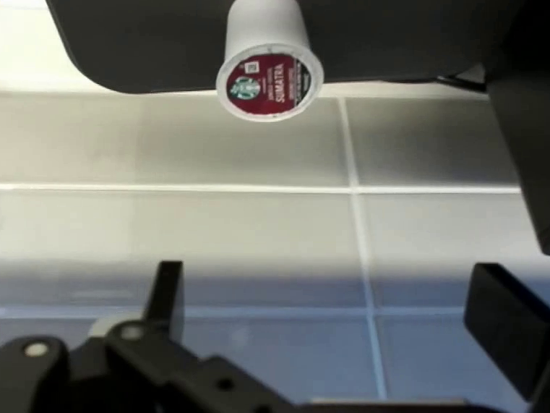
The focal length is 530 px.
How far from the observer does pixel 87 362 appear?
108 millimetres

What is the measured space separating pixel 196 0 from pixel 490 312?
7.59 inches

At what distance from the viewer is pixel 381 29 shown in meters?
0.287

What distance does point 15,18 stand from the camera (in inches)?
18.43

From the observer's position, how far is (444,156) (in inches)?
18.45

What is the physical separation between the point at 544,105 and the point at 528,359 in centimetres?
17.9

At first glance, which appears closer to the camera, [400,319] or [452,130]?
[400,319]

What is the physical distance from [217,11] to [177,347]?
0.201 m

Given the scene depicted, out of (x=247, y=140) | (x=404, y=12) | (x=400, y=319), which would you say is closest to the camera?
(x=404, y=12)

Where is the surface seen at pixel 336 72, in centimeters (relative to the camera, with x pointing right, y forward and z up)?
(3.4, 31.0, 7.6)

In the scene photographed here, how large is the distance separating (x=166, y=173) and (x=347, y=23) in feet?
0.655

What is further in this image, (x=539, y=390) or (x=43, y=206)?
(x=43, y=206)

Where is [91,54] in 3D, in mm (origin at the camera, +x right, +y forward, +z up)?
(-98, 279, 81)

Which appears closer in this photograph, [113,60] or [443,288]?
[113,60]

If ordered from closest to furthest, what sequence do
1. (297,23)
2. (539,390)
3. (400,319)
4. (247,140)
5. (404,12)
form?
(539,390)
(297,23)
(404,12)
(400,319)
(247,140)

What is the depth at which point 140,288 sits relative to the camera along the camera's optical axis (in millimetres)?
372

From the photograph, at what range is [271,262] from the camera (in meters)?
0.397

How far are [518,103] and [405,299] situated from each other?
16.1 cm

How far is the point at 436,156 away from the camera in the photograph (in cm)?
46.8

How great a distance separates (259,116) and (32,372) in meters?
0.192

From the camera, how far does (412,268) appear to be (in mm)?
410

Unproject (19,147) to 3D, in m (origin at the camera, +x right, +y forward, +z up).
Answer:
(-0.206, 0.413, 0.048)

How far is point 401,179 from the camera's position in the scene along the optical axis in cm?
45.1
